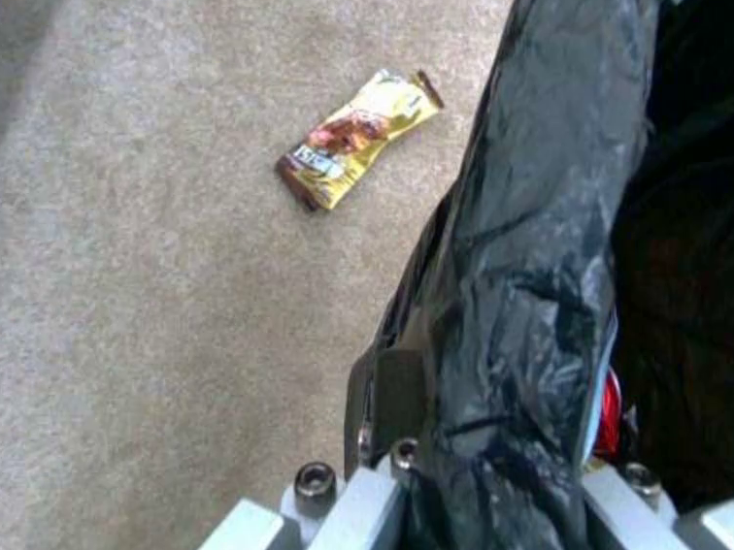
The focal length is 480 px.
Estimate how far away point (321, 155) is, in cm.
51.7
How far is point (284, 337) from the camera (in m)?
0.48
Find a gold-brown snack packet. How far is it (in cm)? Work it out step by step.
Position in the image: (356, 140)
Edge pixels: (294, 194), (427, 76)
Span in pixels = √((427 - 294)² + (194 - 76)²) = 178 px
True span ≈ 19.8 cm
Depth = focal length × true span / span in pixels = 480 × 19.8 / 178 = 53.4 cm
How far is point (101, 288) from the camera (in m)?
0.42
